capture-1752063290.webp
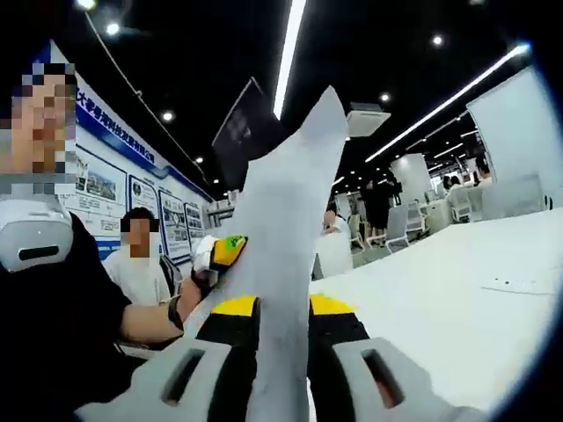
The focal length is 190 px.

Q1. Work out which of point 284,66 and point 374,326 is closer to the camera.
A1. point 374,326

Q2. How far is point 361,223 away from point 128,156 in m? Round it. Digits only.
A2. 3.4

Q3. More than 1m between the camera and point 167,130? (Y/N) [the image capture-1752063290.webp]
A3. Y

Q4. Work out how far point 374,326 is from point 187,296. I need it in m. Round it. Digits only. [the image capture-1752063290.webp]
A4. 0.3

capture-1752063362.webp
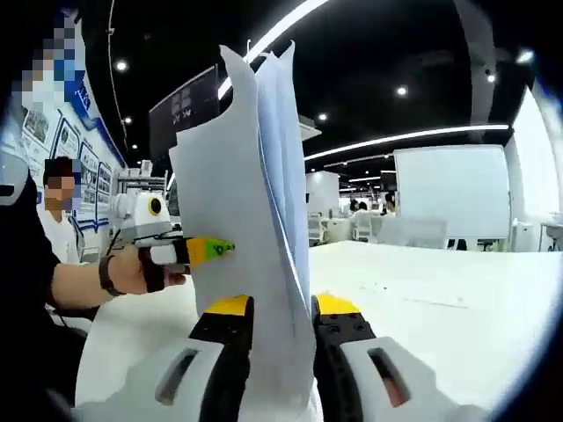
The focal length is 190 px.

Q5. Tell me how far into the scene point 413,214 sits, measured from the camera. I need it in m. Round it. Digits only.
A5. 1.0

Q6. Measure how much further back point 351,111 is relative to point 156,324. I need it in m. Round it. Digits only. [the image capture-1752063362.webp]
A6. 2.8

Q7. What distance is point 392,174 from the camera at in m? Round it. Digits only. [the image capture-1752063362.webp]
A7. 2.5

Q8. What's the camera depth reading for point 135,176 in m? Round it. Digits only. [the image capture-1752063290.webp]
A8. 1.7

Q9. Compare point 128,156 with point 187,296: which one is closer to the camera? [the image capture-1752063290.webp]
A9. point 187,296

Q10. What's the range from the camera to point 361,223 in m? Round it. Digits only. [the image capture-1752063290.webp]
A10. 2.6

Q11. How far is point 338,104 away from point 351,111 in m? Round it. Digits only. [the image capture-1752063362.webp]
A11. 0.4

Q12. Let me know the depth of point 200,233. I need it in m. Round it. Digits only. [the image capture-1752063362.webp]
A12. 0.2

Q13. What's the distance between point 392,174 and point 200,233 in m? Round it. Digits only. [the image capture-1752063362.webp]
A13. 3.0

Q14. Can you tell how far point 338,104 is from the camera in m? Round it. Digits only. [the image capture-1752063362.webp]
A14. 2.8

